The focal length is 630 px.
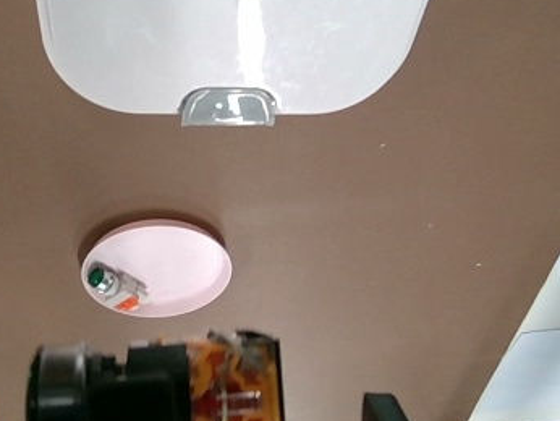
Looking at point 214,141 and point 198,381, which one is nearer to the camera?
point 198,381

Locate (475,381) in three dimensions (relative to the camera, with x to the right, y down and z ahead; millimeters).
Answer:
(348, 307, 1180)

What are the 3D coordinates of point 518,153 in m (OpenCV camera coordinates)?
(0.269, -0.066, 0.739)

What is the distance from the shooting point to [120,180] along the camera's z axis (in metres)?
0.666

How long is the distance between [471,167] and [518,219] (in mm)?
135

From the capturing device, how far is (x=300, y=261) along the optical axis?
2.711 ft

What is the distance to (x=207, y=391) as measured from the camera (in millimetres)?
222

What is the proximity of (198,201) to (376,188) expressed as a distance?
207mm

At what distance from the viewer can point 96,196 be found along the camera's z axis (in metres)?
0.676

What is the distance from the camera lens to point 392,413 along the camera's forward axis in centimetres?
14.3

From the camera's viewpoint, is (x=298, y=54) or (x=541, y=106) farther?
(x=541, y=106)

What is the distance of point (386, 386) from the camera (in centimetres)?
113.7

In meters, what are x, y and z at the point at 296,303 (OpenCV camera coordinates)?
(0.022, 0.131, 0.898)

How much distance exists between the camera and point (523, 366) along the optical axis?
3.851ft

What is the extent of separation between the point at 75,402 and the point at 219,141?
18.27 inches

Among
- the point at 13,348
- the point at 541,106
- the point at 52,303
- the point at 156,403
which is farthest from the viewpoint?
the point at 13,348

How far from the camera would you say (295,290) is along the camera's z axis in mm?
873

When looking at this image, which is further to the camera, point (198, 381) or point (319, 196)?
point (319, 196)

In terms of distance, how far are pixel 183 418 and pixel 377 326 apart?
0.792 meters

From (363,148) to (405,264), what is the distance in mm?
239

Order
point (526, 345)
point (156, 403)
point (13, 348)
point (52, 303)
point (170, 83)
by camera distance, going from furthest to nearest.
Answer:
point (526, 345) → point (13, 348) → point (52, 303) → point (170, 83) → point (156, 403)

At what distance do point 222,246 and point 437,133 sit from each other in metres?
0.277

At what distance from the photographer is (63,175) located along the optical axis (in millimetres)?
646
